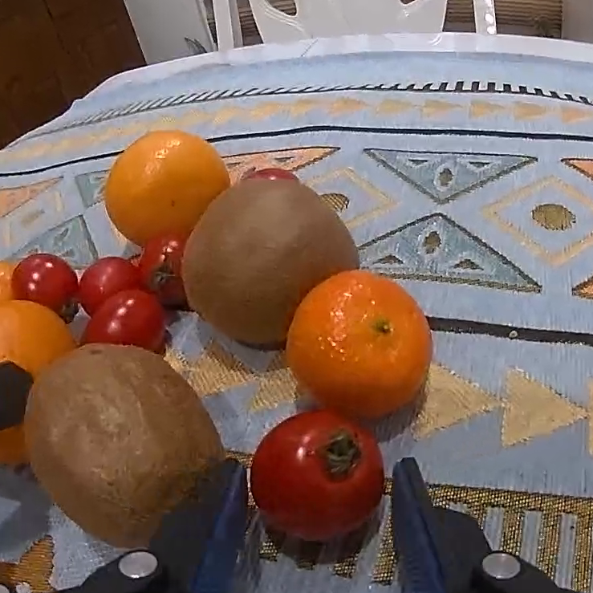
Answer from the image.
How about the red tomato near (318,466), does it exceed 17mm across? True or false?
True.
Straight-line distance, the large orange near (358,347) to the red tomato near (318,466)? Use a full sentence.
As the crow flies, the large orange near (358,347) to the red tomato near (318,466) is 34mm.
